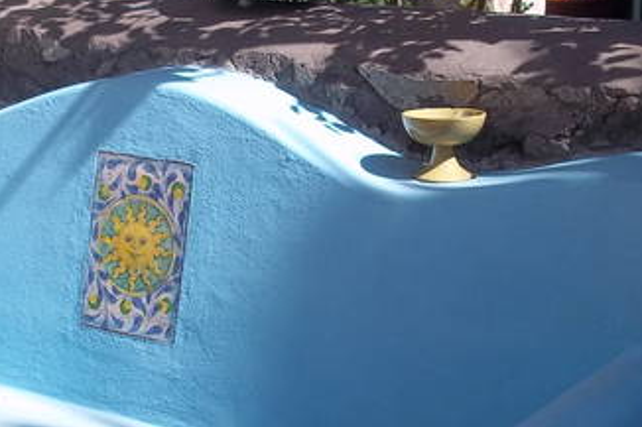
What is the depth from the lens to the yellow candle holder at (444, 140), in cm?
252.0
